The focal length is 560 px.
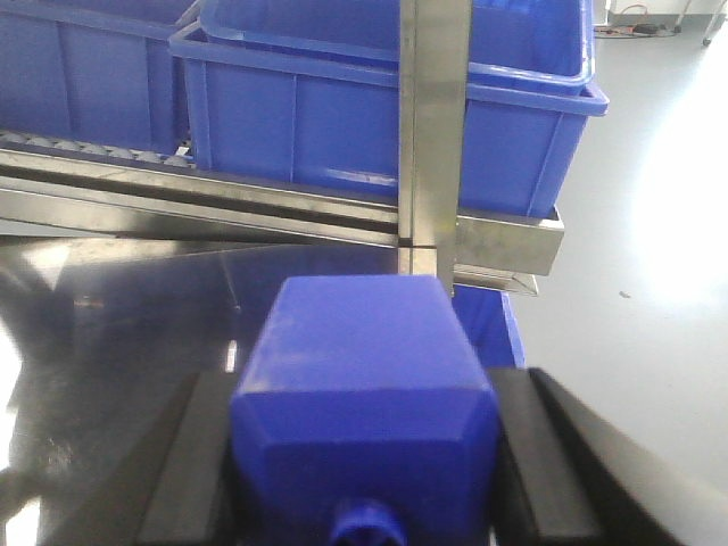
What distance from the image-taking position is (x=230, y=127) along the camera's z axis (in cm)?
64.9

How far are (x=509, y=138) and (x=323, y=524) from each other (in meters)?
0.591

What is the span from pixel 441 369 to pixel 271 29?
0.758 metres

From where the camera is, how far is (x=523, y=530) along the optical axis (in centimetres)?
7.4

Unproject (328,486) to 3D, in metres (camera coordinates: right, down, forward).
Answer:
(-0.005, 0.034, 0.081)

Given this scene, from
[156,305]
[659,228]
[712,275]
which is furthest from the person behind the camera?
[659,228]

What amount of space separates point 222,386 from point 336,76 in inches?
21.30

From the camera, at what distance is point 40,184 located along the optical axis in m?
0.648

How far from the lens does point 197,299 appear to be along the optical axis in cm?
55.3

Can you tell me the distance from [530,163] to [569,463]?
59.5 centimetres

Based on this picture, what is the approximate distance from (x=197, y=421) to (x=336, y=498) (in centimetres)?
2.6

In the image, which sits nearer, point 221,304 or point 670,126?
point 221,304

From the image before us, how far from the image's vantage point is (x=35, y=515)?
1.185 ft

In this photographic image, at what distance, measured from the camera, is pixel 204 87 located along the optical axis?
0.623m

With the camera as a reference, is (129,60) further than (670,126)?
No

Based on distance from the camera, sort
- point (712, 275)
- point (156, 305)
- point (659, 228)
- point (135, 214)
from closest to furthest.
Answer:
point (156, 305) → point (135, 214) → point (712, 275) → point (659, 228)

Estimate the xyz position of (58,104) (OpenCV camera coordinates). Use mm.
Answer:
(-375, -183, 695)

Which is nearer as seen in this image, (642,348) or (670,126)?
(642,348)

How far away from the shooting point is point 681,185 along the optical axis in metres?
2.494

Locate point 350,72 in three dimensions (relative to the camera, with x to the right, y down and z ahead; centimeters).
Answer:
(-1.4, -19.1, 59.5)

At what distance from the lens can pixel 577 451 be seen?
0.271 ft

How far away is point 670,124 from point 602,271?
165.8cm

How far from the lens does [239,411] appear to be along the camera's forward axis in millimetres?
81
